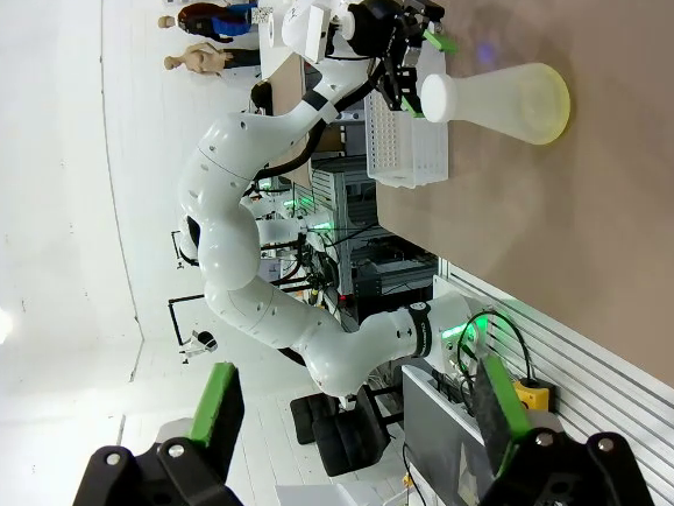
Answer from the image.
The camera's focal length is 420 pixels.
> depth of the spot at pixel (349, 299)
The camera is 211.3 centimetres from the spot at pixel (349, 299).
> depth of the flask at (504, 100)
The camera is 39.8 centimetres from the flask at (504, 100).
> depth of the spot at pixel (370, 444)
The camera is 248.1 centimetres from the spot at pixel (370, 444).
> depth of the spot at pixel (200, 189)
The camera is 62.1 centimetres from the spot at pixel (200, 189).
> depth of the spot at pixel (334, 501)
The camera is 127.0 centimetres from the spot at pixel (334, 501).
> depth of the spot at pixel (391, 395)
The camera is 328.4 centimetres from the spot at pixel (391, 395).
